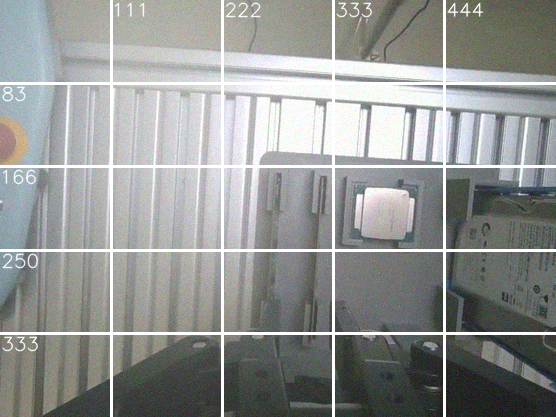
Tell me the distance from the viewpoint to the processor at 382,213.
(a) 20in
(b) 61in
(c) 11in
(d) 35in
(c)
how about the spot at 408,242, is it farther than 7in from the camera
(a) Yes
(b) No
(a)
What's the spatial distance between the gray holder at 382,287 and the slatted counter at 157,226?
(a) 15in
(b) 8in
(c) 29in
(b)
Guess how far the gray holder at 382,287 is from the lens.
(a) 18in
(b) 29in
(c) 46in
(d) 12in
(d)
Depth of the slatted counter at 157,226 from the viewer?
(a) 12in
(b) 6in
(a)
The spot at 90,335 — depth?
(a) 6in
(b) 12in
(b)
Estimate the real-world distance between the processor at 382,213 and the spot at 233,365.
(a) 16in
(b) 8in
(b)
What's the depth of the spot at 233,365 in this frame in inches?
4in
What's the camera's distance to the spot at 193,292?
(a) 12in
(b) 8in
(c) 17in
(a)
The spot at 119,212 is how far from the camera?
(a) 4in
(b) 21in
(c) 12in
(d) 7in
(c)
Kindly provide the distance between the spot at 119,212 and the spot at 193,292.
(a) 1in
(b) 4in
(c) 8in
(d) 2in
(b)
